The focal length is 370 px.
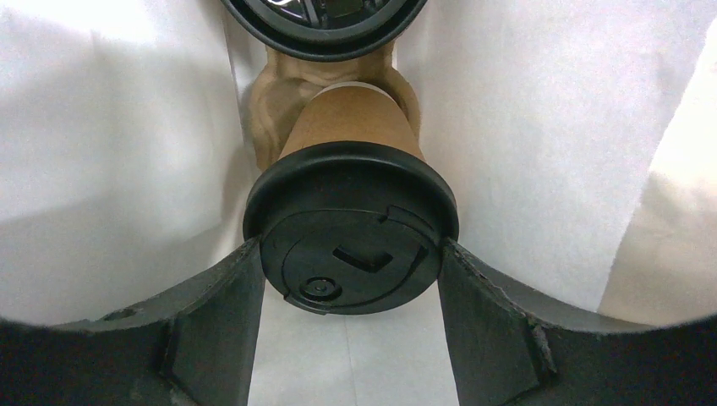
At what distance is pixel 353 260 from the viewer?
0.148m

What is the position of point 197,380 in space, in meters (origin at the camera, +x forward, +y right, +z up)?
(0.078, -0.034, -0.038)

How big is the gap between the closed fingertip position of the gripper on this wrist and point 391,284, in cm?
2.2

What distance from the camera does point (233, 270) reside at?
0.105m

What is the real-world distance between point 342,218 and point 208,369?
0.220 feet

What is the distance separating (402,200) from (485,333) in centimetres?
5.8

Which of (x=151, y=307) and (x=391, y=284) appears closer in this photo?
(x=151, y=307)

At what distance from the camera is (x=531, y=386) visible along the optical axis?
67mm

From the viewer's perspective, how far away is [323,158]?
0.136 meters

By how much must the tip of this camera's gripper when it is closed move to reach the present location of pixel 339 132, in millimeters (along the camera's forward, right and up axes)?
(3, -6, 47)

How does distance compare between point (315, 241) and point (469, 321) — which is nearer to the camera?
point (469, 321)

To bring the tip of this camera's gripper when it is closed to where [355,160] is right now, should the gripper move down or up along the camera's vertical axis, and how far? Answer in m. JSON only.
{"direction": "up", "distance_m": 0.033}

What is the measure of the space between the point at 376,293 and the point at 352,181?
0.162ft

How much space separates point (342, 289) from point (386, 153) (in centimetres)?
5.9

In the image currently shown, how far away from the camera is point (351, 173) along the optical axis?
0.450 feet

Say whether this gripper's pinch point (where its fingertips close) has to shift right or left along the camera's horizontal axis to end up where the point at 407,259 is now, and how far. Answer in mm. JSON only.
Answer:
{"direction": "right", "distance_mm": 21}

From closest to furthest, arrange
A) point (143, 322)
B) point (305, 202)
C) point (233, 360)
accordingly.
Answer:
point (143, 322) → point (233, 360) → point (305, 202)

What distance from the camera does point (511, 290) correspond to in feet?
0.298

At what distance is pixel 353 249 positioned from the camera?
0.146 metres

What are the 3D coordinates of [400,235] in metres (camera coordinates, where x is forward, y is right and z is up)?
(0.136, 0.016, -0.012)

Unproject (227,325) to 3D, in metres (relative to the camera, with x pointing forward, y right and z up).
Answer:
(0.095, -0.034, -0.032)

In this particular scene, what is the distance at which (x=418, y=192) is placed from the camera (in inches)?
5.50

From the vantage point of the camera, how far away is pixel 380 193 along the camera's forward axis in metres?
0.135

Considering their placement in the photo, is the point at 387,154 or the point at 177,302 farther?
the point at 387,154

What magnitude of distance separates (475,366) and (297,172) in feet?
0.286

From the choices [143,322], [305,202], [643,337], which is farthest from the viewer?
[305,202]

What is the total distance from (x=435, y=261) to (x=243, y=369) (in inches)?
2.99
